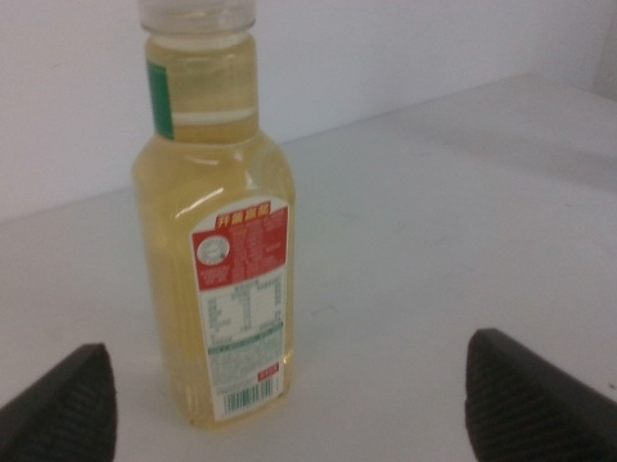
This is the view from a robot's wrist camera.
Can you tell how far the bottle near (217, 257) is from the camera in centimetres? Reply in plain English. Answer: It's 23.1 centimetres away.
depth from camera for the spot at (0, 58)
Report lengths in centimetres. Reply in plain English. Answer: Roughly 39.4 centimetres.
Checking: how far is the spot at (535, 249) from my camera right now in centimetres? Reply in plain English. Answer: Roughly 42.7 centimetres from the viewpoint.
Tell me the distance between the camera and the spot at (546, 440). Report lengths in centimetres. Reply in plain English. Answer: Looks like 9.1 centimetres.
